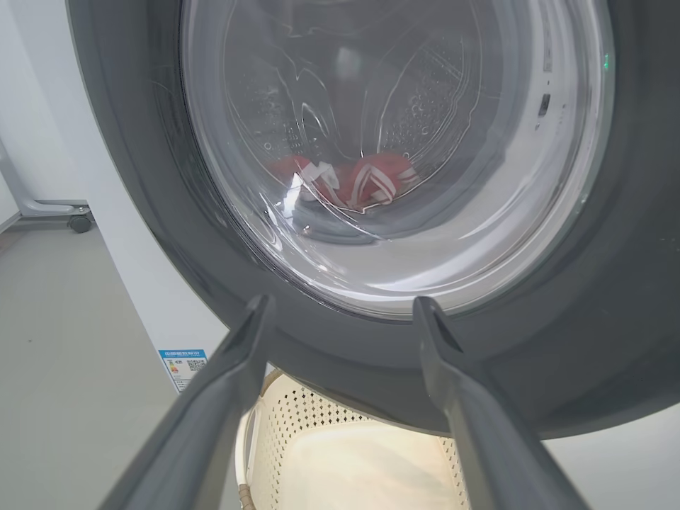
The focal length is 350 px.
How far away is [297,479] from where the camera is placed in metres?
0.459

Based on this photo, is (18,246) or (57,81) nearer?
(57,81)

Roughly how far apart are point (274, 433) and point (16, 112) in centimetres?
104.9

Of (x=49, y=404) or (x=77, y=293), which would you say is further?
(x=77, y=293)

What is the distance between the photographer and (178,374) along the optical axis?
51.5 cm

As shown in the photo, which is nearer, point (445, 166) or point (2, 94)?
point (445, 166)

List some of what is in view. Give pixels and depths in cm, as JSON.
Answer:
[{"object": "clothes", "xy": [364, 180], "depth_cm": 44.2}]

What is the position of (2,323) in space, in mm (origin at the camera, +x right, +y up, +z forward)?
(-730, -147, 729)

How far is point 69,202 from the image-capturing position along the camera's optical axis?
102.2 centimetres

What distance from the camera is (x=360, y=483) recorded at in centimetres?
45.5

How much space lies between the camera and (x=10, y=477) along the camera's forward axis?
0.463m

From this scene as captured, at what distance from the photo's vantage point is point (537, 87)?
338mm

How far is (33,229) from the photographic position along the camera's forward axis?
3.469 feet

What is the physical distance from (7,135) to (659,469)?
1.572m

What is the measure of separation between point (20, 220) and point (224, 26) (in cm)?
111.4

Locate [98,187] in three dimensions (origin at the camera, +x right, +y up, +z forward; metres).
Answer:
(-0.247, 0.069, 0.357)

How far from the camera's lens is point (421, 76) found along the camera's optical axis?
1.239 feet

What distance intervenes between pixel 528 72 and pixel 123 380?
0.753 metres
